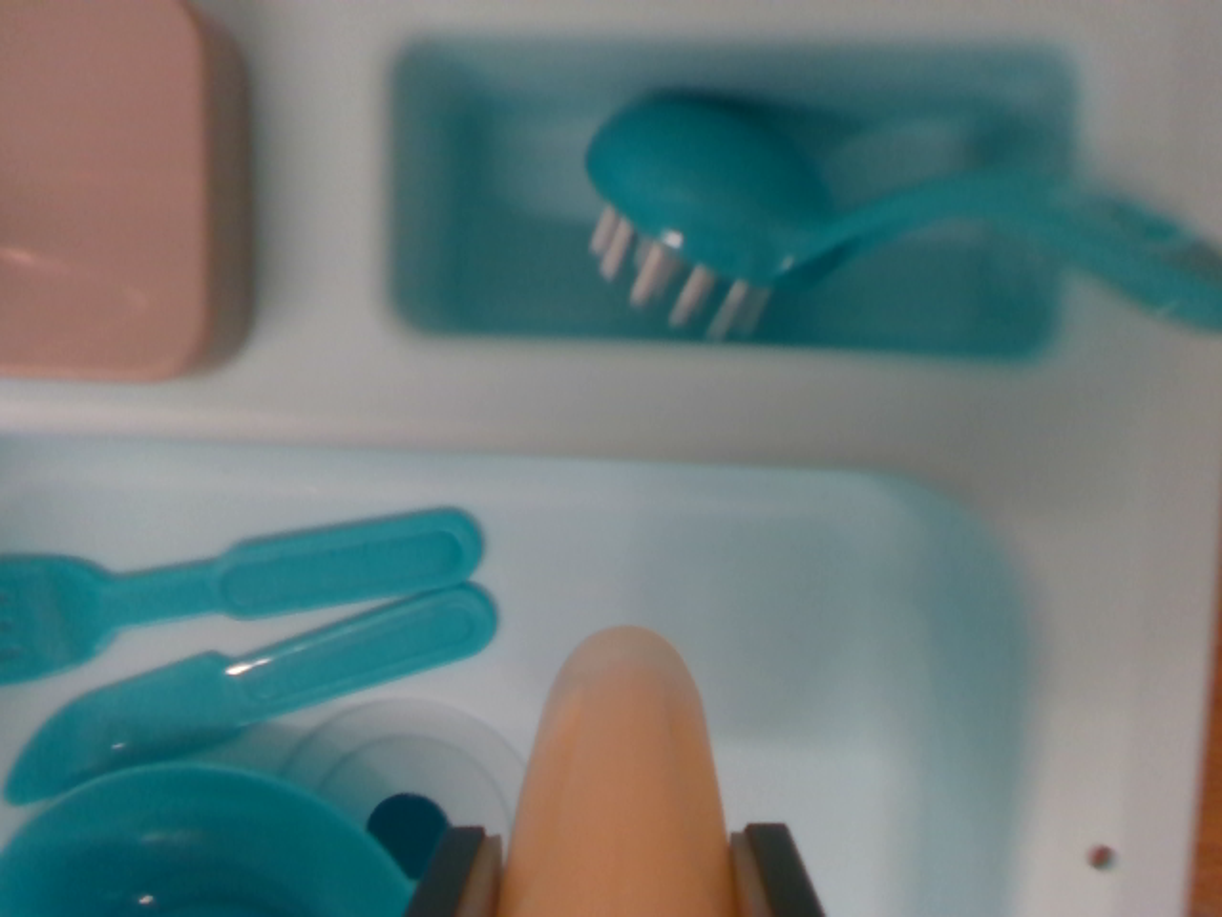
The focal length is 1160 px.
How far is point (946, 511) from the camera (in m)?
0.17
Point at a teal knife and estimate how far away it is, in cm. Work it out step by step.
Pixel: (268, 684)
Endpoints: (16, 761), (491, 603)
Size in pixels = √((491 − 16)² + (761 − 603)²) = 501 px
Real size ≈ 10.1 cm
Depth = focal length × real size ÷ size in pixels = 1160 × 10.1 ÷ 501 = 23.4 cm
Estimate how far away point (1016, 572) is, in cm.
16.3
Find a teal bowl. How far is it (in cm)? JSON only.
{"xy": [182, 851], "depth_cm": 22.6}
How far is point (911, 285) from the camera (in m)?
0.20
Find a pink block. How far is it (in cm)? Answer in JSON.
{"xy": [105, 182], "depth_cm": 14.6}
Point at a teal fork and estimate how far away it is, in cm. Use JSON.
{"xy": [230, 574], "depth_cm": 22.8}
